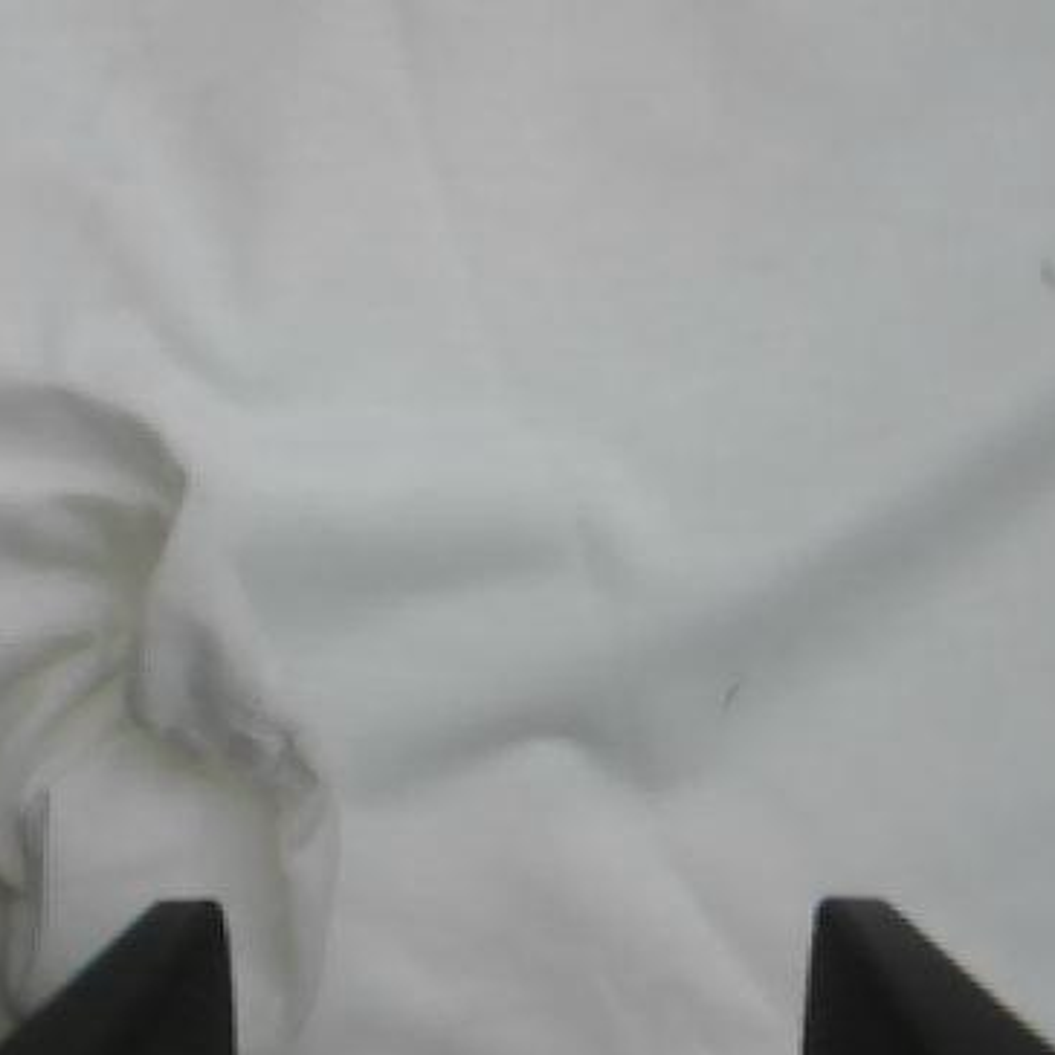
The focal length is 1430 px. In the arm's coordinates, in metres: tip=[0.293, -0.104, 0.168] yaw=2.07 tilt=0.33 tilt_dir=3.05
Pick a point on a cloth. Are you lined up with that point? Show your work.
Cloth: pixel (514, 499)
Where the gripper would land: (413, 791)
Error right in the picture: about 0.016 m
Error up in the picture: about 0.042 m
Picture right, in the arm's axes = (cos(yaw), sin(yaw)) = (cos(2.07), sin(2.07)) = (-0.479, 0.878)
Picture up, in the arm's axes = (-sin(yaw), cos(yaw)) = (-0.878, -0.479)
Move = error right * picture right + error up * picture up = 0.016 * (-0.479, 0.878) + 0.042 * (-0.878, -0.479) = (-0.045, -0.006) m
Goal = tip + move = (0.293, -0.104) + (-0.045, -0.006) = (0.248, -0.110) m
Length of the move = sqrt((-0.045)^2 + (-0.006)^2) = 0.045 m
Lined up (within 0.02 m)? 0.045 >= 0.02, so no
